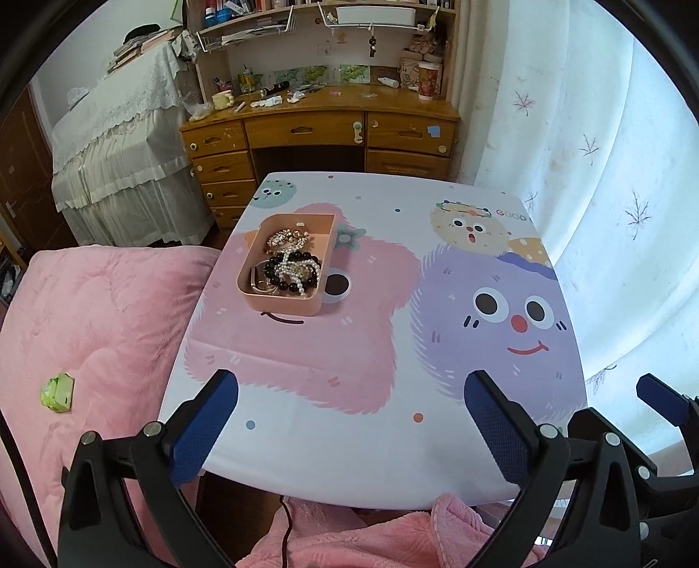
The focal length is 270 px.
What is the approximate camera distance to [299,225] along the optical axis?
468 millimetres

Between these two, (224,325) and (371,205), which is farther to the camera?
(371,205)

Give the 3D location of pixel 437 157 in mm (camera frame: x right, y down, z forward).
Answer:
(345, -541, 906)

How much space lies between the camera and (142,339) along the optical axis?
20.37 inches

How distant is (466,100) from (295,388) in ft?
3.36

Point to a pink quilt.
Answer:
(88,350)

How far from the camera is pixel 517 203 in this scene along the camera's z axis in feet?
1.82

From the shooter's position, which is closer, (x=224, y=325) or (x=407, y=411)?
(x=407, y=411)

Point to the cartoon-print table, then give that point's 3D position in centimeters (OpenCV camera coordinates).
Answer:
(350,428), at (0.2, 16.1, 30.0)

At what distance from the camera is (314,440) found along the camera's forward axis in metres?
0.29

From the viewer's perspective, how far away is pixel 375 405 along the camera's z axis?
0.32 m

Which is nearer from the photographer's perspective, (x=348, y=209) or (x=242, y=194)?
(x=348, y=209)

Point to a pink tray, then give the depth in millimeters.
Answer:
(280, 305), 374 millimeters

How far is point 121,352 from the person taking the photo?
48.9cm

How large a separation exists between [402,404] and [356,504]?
140 mm

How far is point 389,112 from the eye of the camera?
2.591ft

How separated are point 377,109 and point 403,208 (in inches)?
21.57

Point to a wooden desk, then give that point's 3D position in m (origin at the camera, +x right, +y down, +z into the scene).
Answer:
(323, 127), at (-0.091, -0.637, 0.869)

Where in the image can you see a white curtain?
(612, 175)

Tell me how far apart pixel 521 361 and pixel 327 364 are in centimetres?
28.9

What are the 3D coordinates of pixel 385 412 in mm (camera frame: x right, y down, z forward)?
(46, 144, 310)

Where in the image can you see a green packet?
(58,391)

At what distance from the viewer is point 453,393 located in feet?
1.05
